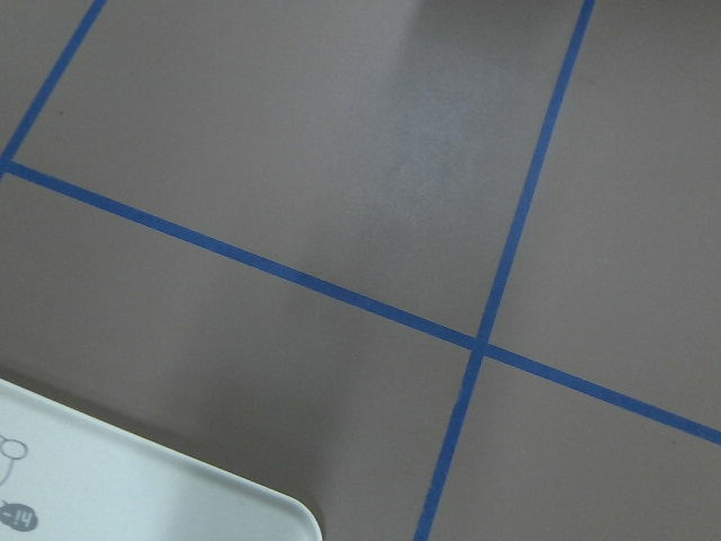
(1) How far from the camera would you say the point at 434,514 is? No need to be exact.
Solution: 15 inches.
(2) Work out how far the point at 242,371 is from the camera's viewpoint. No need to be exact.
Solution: 15 inches.
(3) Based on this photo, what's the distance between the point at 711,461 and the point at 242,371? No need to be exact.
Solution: 14 inches.
